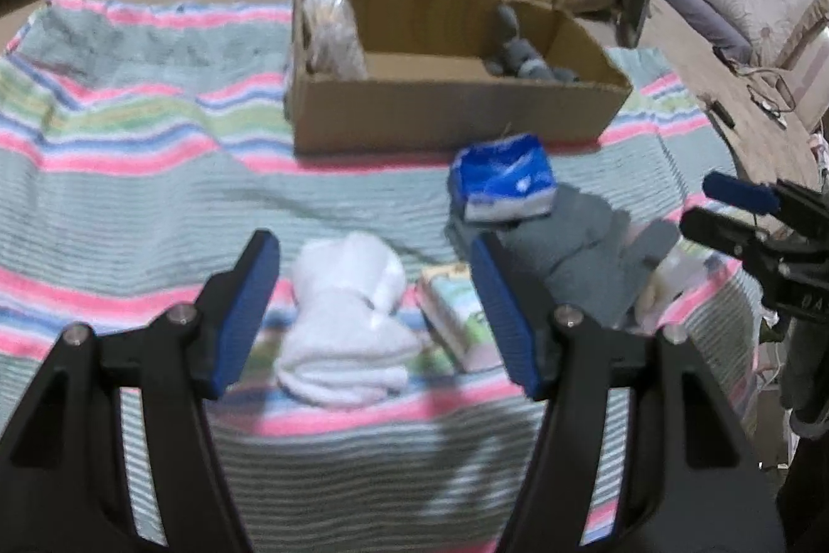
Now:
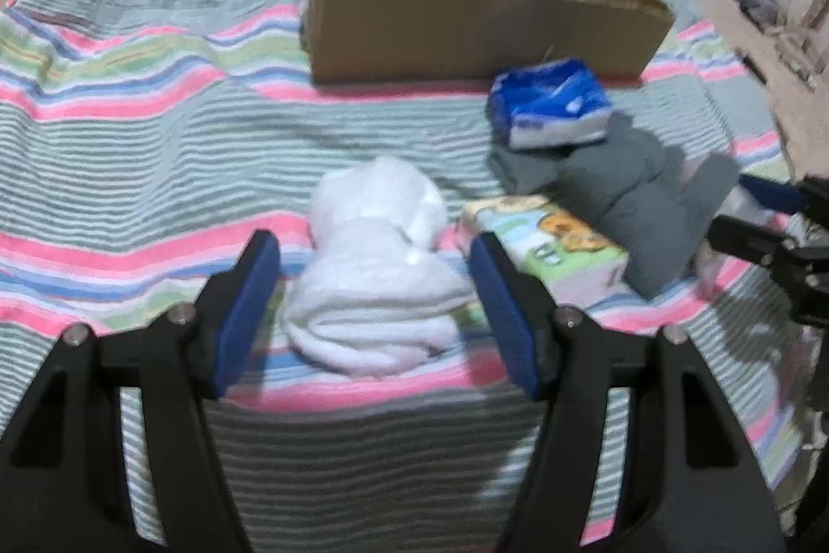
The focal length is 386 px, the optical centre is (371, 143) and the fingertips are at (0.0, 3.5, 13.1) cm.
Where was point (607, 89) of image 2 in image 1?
[560, 159]
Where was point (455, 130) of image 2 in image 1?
[419, 202]
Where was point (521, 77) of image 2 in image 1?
[480, 154]
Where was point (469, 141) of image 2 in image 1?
[431, 212]
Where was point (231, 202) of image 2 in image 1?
[226, 264]
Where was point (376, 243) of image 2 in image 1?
[346, 310]
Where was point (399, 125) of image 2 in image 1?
[369, 198]
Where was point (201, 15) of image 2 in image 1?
[193, 74]
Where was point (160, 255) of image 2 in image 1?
[164, 303]
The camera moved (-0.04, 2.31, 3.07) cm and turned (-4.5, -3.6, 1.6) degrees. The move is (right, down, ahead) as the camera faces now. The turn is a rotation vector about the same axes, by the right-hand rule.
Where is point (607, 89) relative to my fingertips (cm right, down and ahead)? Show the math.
Same point in image 1: (560, 159)
Lens distortion: too large to triangulate
Depth ≈ 23.8 cm
Right of the camera ≈ 17.0 cm
Down from the camera ≈ -3.9 cm
Offset = (right, down, depth) − fingertips = (17.0, -3.9, 23.8) − (0.0, 3.5, 13.1) = (17.0, -7.4, 10.7) cm
Would the fingertips close on that exact spot? no
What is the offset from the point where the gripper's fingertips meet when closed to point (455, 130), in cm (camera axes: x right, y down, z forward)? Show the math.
Same point in image 1: (419, 202)
Lens distortion: small
Without the rotation = (419, 202) rotated by (4.5, 3.6, -1.6) degrees = (445, 170)
Disparity in y = 170 − 130 = 40 px
Pixels from centre = 170 − 143 = 27 px
Depth = (focal length × move down − pixels from centre × move ahead) ÷ disparity = (386 × 2.31 − 27 × 3.07) ÷ 40 = (891.66 − 82.89) ÷ 40 = 808.77 ÷ 40 = 20.2 cm
Right of the camera = (x − centre x) × depth ÷ focal length = (455 − 371) × 20.2 ÷ 386 = 4.4 cm
Down from the camera = (y − centre y) × depth ÷ focal length = (130 − 143) × 20.2 ÷ 386 = -0.7 cm
Offset = (right, down, depth) − fingertips = (4.4, -0.7, 20.2) − (0.0, 3.5, 13.1) = (4.4, -4.2, 7.1) cm
Would the fingertips close on that exact spot? no
